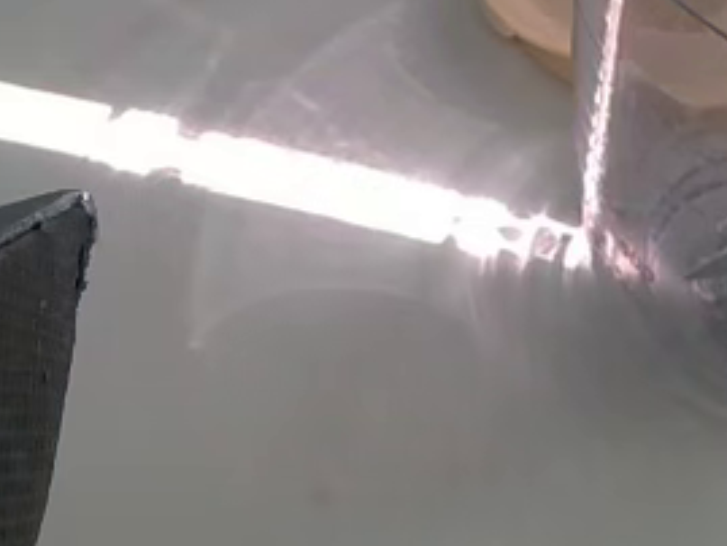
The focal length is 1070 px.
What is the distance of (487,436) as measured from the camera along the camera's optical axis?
11.59 inches

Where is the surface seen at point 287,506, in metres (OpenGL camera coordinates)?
(-0.020, -0.061, -0.291)

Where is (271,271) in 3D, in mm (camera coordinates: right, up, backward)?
(-28, 1, -326)

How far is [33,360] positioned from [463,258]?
0.806ft

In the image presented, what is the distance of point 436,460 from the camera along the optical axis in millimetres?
293

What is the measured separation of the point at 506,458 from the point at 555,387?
0.080ft

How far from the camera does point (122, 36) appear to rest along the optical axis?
378 mm

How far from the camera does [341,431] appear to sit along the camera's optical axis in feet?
0.982

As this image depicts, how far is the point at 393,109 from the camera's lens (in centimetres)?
35.1

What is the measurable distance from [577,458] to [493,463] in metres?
0.022

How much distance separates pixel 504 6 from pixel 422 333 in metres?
0.114

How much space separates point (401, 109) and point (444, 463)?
12.0 centimetres

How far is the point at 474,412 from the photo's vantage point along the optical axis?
0.298 metres

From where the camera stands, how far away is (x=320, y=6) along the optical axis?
37.6cm

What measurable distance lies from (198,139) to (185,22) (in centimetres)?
5.3

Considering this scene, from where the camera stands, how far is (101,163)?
351 mm

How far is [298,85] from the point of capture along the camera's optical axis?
1.180ft

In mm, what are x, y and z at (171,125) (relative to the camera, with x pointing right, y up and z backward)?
(-64, 50, -356)
